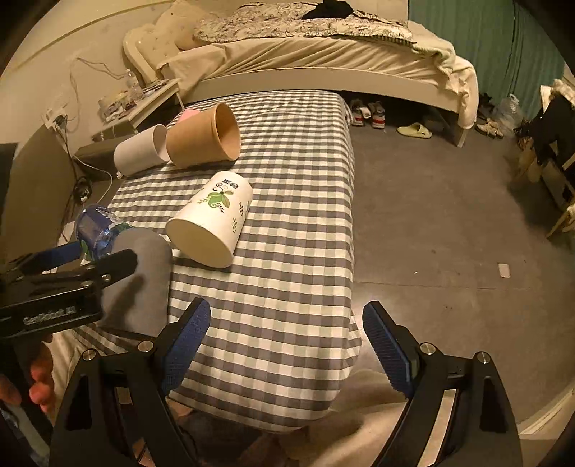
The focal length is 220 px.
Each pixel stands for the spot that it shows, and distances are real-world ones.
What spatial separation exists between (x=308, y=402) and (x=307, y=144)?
31.6 cm

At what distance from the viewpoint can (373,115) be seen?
1.10m

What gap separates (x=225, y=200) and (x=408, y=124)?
4.946ft

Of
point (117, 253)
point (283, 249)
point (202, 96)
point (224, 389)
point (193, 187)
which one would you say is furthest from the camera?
point (202, 96)

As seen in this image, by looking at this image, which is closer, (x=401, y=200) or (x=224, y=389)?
(x=224, y=389)

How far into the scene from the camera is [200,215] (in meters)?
0.17

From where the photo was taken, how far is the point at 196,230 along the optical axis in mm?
170

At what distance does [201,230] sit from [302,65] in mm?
1187

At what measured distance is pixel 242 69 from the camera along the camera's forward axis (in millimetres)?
950

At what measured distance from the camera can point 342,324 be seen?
17.7cm

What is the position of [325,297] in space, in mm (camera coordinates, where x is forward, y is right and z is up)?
(190, 34, -50)

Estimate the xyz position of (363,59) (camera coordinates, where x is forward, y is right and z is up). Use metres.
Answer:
(0.806, 0.393, 0.941)

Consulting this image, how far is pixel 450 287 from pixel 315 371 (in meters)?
0.77

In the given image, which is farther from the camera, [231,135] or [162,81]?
[162,81]

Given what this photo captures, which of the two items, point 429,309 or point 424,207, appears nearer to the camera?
point 429,309

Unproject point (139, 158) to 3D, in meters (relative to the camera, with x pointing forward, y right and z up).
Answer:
(0.292, -0.247, 0.139)

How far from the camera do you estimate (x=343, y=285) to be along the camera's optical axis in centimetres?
19.5

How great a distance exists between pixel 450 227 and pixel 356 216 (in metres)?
0.44

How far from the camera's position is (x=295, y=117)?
0.35m

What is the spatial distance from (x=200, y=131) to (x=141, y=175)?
178 millimetres

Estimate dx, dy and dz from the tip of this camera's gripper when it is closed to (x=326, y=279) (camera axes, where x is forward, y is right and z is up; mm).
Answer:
(70, 35, 1)

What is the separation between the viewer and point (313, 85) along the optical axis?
0.98 metres

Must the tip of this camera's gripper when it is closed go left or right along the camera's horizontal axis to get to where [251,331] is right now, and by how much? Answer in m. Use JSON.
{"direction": "left", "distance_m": 0.032}

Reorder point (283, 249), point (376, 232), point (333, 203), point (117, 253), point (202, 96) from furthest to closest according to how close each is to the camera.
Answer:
1. point (202, 96)
2. point (376, 232)
3. point (333, 203)
4. point (283, 249)
5. point (117, 253)

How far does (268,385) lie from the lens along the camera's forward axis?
0.15m

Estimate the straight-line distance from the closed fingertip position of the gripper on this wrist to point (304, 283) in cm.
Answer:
7.2

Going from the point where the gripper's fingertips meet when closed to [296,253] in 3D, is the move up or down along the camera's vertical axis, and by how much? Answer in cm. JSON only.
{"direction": "up", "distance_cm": 2.4}
